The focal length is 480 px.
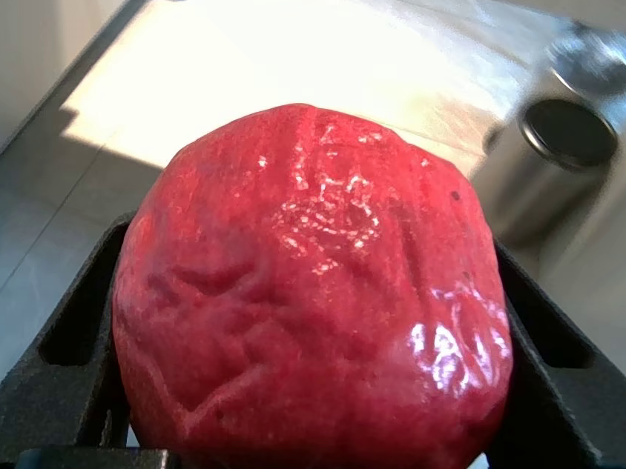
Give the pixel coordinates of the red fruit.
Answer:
(310, 304)

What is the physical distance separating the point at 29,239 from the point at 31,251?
0.034 meters

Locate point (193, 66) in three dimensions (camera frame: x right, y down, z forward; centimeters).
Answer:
(-37.0, -51.9, 144.0)

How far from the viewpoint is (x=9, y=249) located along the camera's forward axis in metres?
1.043

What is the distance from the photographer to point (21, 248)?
41.27 inches

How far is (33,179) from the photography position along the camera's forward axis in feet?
3.759

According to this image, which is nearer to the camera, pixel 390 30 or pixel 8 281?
pixel 8 281

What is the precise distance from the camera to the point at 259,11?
1.612 metres

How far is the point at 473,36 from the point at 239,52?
809mm

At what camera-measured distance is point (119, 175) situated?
1199 mm

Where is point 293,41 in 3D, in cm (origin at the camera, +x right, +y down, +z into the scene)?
(-6.9, -63.1, 155.9)

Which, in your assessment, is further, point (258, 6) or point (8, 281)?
point (258, 6)

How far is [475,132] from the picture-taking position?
1458 millimetres

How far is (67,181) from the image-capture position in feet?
3.807

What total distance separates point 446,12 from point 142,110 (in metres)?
1.130

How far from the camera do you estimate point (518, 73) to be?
1.631 meters

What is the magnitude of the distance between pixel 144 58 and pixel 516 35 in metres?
1.267
